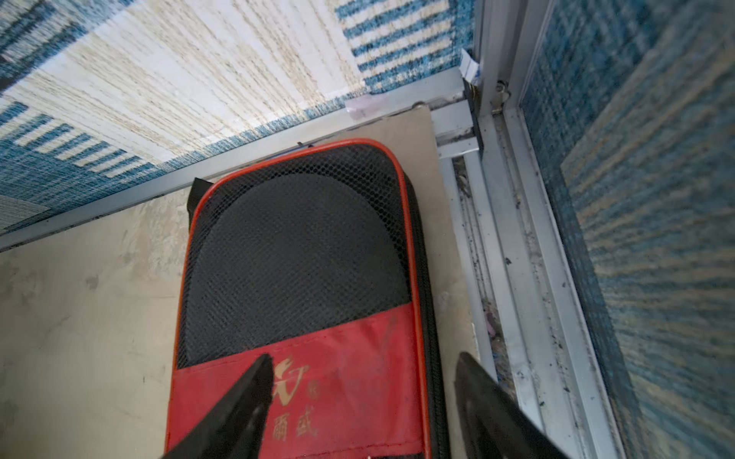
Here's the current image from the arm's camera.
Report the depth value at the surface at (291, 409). 14.1 cm
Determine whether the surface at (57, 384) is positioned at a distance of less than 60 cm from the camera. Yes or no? Yes
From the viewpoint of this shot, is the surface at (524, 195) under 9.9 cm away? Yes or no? No
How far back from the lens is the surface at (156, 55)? 18.3 cm
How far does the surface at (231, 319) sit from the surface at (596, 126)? 22.7 cm
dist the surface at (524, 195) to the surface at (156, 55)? 28.3 cm
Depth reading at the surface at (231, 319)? 16.9 cm
